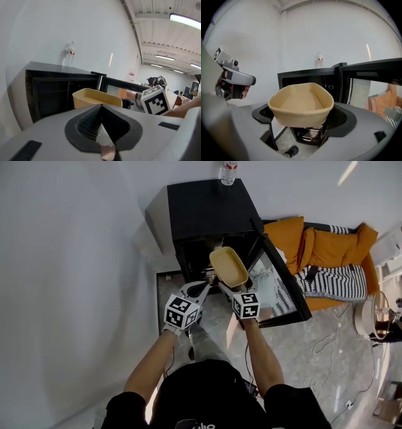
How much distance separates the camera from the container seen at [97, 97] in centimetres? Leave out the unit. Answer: 29.6
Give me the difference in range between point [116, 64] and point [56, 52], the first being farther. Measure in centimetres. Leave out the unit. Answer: 94.0
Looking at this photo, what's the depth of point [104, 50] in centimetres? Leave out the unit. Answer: 91.5
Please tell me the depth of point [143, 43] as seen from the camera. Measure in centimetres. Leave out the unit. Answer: 259.9
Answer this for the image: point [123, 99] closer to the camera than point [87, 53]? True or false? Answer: True
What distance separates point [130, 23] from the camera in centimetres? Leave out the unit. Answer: 146.2
